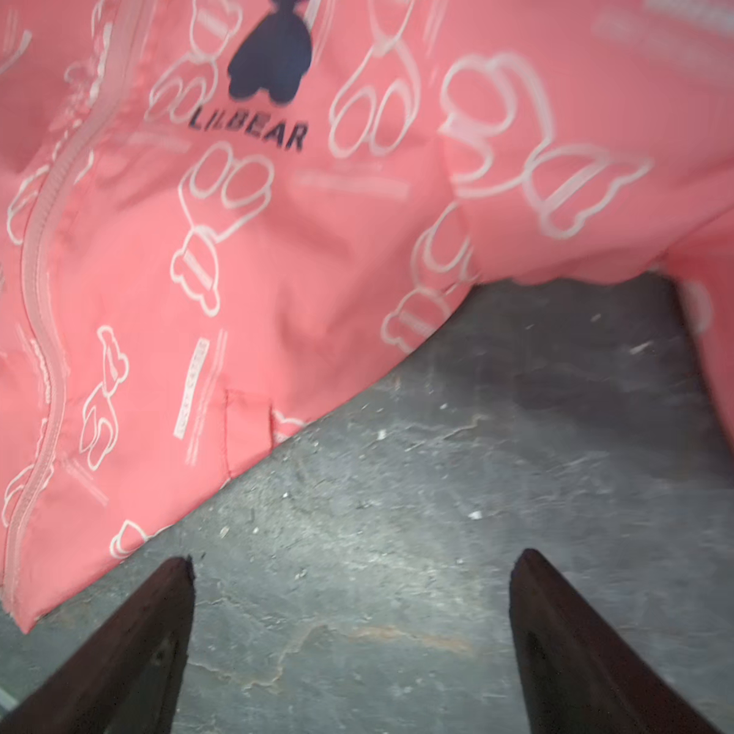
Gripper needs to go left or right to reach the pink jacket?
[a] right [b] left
b
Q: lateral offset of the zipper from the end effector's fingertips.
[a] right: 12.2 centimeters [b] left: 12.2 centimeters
b
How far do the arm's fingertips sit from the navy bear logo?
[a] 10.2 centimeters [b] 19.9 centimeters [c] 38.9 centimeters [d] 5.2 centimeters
b
